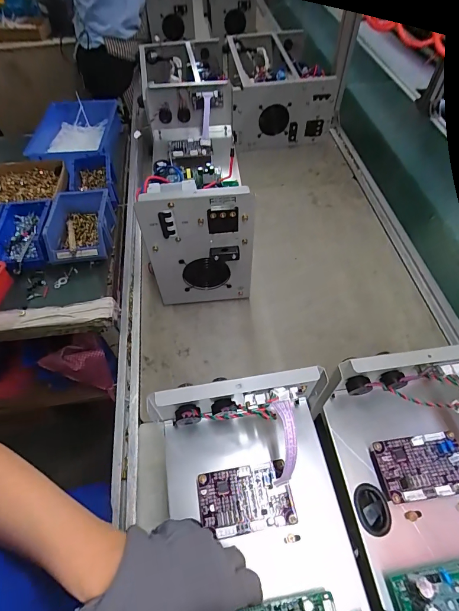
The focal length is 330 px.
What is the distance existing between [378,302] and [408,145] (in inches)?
31.74

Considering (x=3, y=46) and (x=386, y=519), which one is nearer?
(x=386, y=519)

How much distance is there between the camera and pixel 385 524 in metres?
0.346

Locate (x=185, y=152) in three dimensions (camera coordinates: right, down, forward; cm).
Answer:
(-9.0, -31.1, 68.0)

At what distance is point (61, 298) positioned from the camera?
2.304 ft

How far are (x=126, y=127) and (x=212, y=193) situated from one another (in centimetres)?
81.8

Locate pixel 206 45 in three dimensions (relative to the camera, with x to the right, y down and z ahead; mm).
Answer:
(-70, -804, 1033)

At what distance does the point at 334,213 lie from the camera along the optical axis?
85.0cm

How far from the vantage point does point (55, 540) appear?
0.850 feet

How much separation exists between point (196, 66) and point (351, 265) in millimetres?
741

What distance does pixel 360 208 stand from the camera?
862 mm

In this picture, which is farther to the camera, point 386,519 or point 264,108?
point 264,108

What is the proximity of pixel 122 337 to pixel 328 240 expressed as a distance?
1.709 ft

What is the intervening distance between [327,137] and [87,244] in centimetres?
78.3

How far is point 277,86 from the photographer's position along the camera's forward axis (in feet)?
2.932

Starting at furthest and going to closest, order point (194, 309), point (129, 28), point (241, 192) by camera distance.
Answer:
point (129, 28) > point (194, 309) > point (241, 192)

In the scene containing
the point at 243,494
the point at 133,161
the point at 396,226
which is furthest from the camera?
the point at 133,161

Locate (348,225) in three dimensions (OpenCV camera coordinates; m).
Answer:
(0.294, -0.198, 0.827)

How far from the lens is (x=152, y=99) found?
29.40 inches

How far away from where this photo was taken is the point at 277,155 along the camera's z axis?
1027 mm

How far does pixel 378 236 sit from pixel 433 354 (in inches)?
20.99

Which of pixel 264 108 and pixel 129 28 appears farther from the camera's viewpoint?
pixel 129 28

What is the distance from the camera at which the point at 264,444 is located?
0.409 metres
